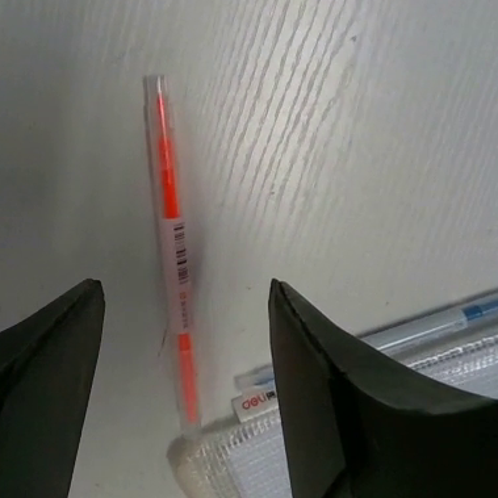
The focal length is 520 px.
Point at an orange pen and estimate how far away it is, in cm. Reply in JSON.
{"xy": [160, 128], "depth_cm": 19.0}
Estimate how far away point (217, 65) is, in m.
0.187
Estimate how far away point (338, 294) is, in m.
0.217
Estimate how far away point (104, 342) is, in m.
0.213
